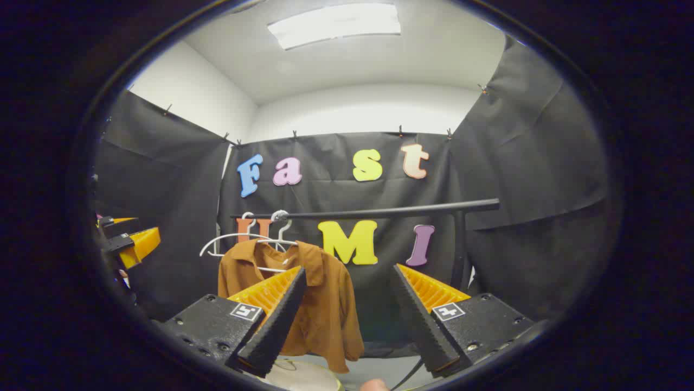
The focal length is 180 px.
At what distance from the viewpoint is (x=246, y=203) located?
1.142 m

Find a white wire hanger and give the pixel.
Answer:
[271, 240]

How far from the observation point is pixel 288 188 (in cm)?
116.3

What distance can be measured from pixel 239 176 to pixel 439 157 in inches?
64.52

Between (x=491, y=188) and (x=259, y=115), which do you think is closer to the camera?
(x=491, y=188)

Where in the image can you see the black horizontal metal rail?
[379, 213]

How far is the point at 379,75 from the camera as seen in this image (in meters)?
1.634

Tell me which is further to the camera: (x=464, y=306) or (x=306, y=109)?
(x=306, y=109)

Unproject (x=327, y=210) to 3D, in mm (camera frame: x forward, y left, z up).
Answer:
(1111, 132, -82)

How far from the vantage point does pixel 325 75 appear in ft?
5.392

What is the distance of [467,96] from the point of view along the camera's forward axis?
1534mm

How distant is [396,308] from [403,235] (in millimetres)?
595

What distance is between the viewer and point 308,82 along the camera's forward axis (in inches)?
68.79

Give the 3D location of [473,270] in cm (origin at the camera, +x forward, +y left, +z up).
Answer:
(87.0, -85.7, -54.8)

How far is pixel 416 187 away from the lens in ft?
3.793

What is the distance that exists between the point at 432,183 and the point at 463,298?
1.227 metres

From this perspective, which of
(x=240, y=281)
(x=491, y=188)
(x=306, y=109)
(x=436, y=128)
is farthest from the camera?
(x=306, y=109)

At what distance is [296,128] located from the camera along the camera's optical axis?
65.65 inches

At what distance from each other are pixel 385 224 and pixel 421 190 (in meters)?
0.382
